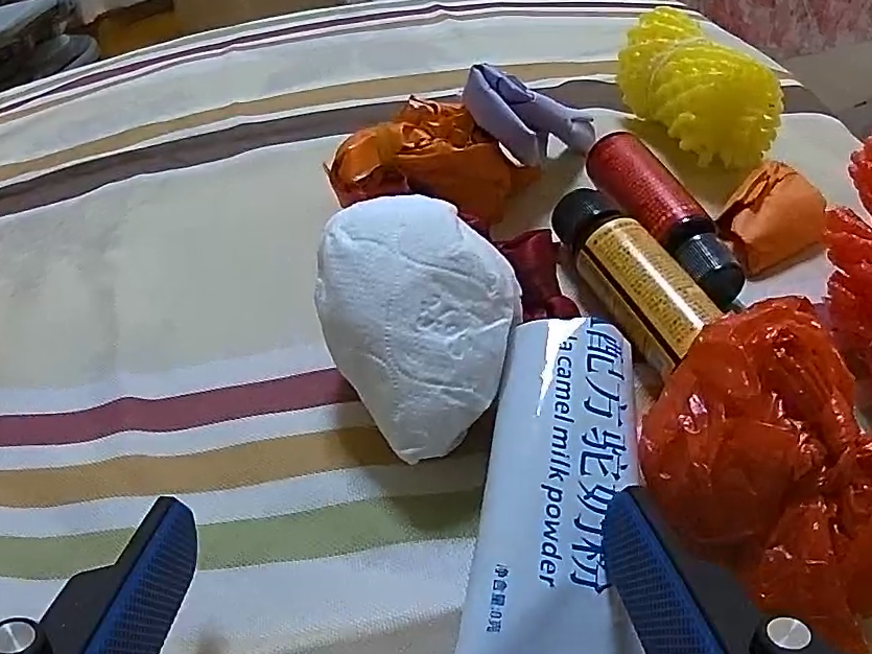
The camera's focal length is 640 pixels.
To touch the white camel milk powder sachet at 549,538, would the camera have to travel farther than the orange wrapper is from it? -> no
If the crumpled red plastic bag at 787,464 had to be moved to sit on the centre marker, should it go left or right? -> left
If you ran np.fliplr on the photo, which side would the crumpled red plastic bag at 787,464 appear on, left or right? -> left
